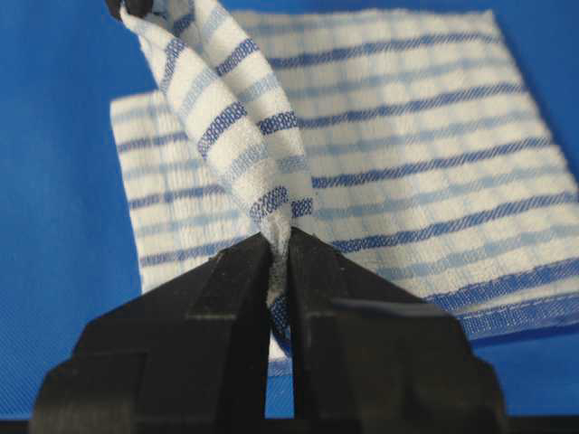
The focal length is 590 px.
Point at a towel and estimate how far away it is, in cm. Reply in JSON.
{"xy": [386, 133], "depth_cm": 25.4}
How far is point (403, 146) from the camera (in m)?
0.25
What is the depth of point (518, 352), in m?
0.22
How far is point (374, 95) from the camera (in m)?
0.26
